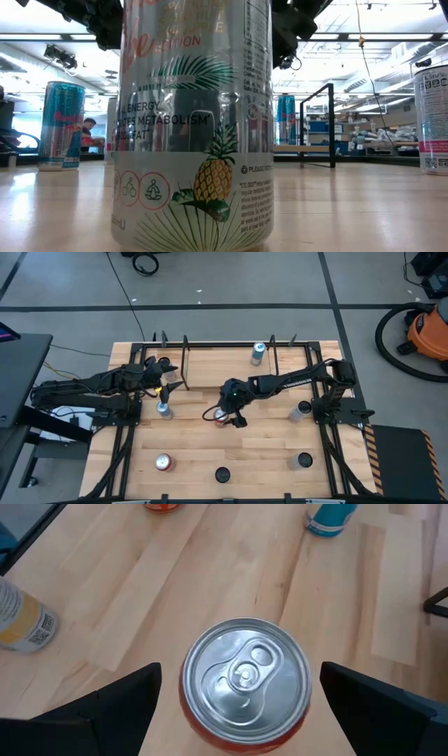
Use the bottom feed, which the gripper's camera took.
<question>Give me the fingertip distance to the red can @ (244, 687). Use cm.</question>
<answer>1.7 cm.</answer>
